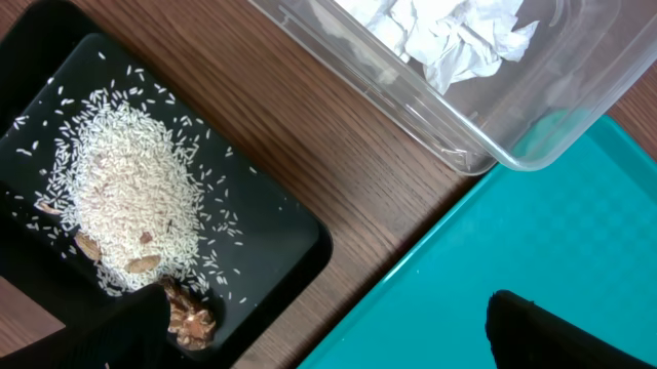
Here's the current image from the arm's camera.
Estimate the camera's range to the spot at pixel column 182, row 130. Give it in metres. 0.271 m
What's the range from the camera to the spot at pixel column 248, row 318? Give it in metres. 0.292 m
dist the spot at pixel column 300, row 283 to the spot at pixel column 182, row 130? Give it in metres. 0.161 m
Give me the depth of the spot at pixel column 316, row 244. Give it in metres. 0.288 m
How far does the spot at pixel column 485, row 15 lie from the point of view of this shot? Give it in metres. 0.218 m
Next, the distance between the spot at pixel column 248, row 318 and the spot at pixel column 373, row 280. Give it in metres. 0.114 m
